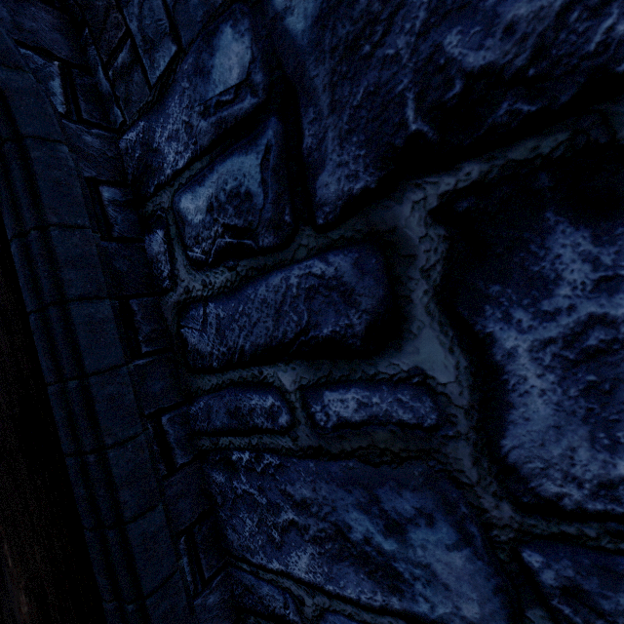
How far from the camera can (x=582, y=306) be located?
1.42ft

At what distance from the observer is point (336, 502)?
74 centimetres

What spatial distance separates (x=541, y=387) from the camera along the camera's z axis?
474 mm

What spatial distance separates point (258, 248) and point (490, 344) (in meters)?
0.53

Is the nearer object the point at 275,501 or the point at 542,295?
the point at 542,295

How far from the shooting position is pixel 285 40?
0.64 m

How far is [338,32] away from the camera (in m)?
0.57

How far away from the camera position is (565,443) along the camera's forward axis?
468mm

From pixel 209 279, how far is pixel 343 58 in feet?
1.96

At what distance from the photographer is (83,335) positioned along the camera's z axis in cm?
75

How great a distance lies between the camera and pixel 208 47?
0.76 m

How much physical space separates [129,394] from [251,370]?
0.31 metres

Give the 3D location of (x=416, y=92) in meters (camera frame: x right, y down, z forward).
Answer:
(0.17, -0.36, 0.51)

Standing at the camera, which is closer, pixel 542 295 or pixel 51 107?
pixel 542 295

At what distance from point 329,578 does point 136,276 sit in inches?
40.2

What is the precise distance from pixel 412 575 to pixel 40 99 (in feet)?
4.59

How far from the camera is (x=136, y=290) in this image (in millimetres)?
998

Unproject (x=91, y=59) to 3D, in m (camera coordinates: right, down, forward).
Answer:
(-0.72, -0.82, 1.01)

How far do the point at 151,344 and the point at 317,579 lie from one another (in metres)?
0.82

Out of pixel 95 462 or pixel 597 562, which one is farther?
pixel 95 462

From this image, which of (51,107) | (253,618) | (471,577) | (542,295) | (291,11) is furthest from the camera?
(253,618)

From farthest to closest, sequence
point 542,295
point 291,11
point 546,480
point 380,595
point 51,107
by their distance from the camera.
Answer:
point 51,107 > point 380,595 > point 291,11 > point 546,480 > point 542,295

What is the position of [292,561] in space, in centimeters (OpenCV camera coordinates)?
(-5, 68, 86)
